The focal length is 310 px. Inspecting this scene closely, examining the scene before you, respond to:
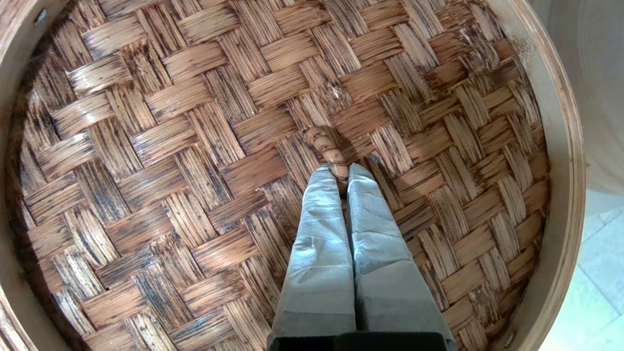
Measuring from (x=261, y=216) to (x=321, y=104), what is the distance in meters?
0.06

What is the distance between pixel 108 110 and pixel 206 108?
0.142 ft

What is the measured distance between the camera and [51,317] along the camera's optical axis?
135mm

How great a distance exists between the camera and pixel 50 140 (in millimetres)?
138

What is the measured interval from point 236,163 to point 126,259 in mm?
65

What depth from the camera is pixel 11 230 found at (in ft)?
0.44

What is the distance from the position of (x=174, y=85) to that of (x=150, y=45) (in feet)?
0.07

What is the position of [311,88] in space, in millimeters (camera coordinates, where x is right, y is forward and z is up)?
(-1, 158, 44)

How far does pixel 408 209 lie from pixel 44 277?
0.561 ft

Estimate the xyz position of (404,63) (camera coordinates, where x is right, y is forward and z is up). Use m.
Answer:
(0.048, 0.166, 0.060)

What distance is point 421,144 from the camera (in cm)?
16.7

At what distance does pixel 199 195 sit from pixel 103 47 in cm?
8.0

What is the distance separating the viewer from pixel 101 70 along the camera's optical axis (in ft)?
0.46

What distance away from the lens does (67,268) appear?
136 millimetres

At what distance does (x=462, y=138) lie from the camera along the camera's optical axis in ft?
0.55

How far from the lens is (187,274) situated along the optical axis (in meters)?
0.14

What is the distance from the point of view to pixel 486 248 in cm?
16.3

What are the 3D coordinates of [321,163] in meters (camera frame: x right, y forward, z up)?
(0.004, 0.157, 0.007)
